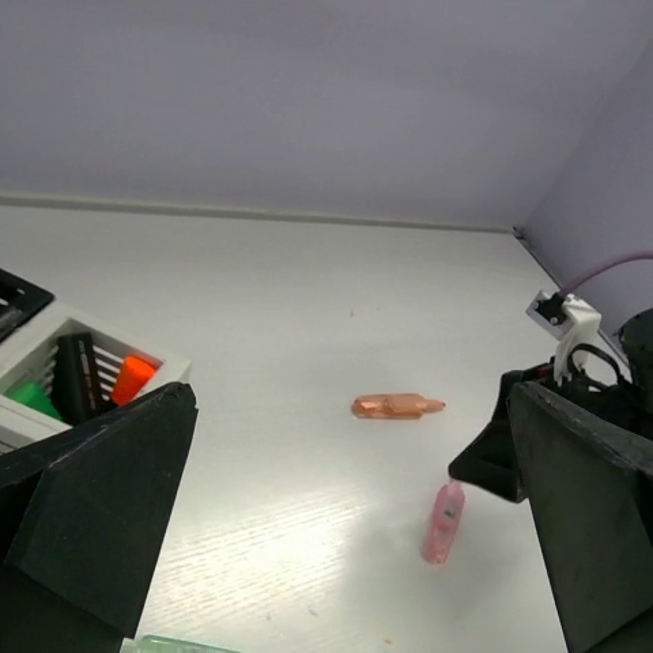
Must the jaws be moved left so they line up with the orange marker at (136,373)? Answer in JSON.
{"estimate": true}
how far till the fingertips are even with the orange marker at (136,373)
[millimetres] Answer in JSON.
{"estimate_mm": 125}
